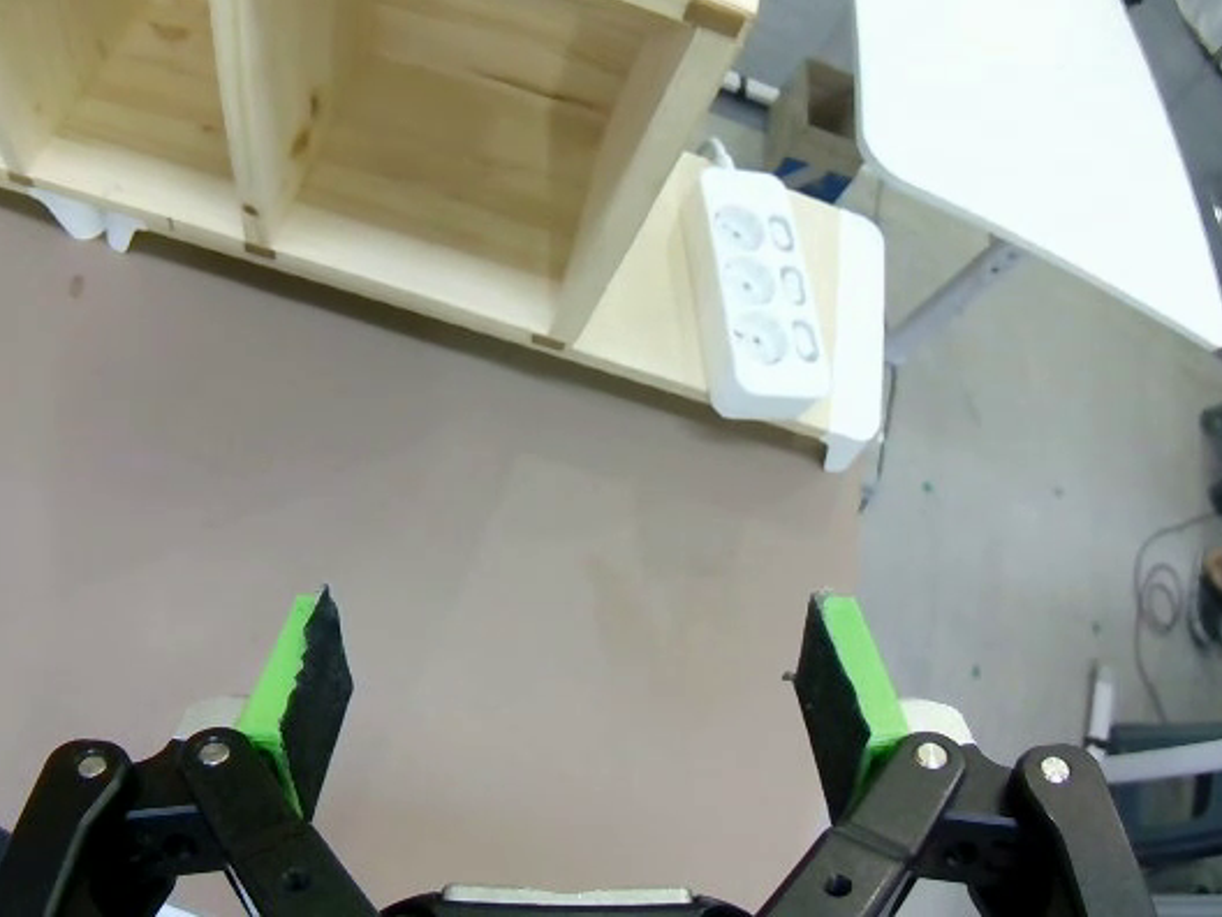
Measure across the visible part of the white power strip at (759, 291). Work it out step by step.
Physical size ≈ 7.9 cm
Opposite edges: (696, 302), (808, 283)
Size in the image = sqrt((808 - 696)^2 + (302 - 283)^2) = 114 px
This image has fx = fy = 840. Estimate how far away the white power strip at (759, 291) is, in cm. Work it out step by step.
Distance = focal length * physical size / size in the image = 840 * 7.9 / 114 = 58.2 cm
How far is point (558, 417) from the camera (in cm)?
56.9
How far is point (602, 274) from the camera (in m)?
0.439
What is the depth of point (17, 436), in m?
0.480
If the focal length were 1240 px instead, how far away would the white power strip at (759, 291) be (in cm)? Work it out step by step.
Distance = focal length * physical size / size in the image = 1240 * 7.9 / 114 = 85.9 cm
